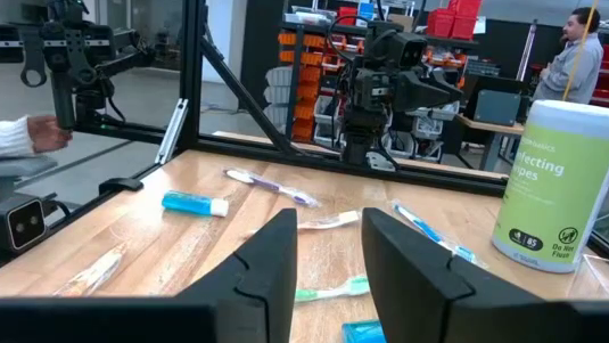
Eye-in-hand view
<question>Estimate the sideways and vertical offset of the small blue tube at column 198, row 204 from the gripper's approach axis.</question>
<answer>left 0.145 m, down 0.184 m</answer>
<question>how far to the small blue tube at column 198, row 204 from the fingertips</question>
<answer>~0.433 m</answer>
